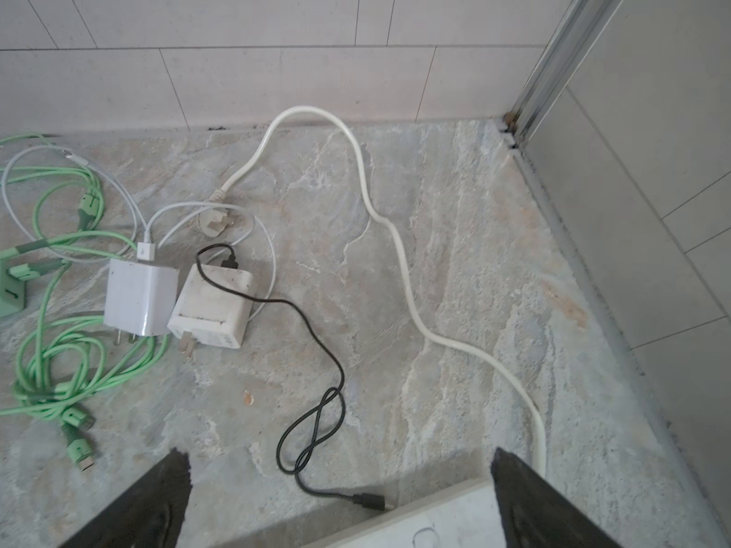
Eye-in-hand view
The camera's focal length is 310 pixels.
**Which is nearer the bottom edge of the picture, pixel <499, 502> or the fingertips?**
pixel <499, 502>

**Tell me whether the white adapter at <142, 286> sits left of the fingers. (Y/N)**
Y

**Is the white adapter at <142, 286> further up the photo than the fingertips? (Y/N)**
Y

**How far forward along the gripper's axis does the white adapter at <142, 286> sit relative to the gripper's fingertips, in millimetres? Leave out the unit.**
155

